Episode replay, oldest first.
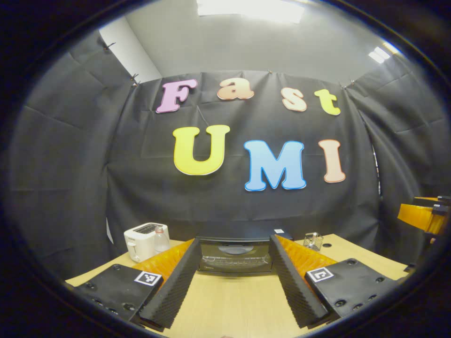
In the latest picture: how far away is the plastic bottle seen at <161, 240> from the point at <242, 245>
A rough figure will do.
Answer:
293 mm
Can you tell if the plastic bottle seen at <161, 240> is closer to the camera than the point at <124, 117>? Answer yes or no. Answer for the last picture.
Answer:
yes
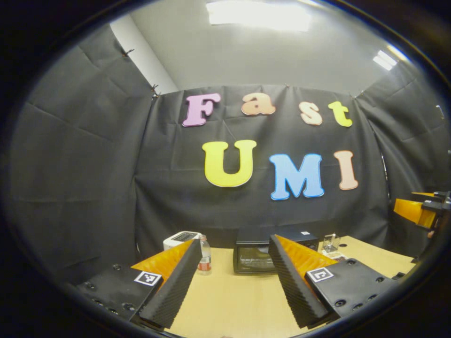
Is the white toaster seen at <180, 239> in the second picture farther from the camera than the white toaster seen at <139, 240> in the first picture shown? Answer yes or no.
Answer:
yes
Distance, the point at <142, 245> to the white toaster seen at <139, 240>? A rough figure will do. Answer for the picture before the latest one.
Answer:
30 mm
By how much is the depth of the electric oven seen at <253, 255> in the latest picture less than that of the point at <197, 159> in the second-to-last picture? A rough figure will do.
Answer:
362 mm
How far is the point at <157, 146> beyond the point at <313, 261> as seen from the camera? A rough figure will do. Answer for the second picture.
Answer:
971 mm
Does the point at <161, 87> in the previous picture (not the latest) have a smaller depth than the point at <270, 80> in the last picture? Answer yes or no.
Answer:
yes
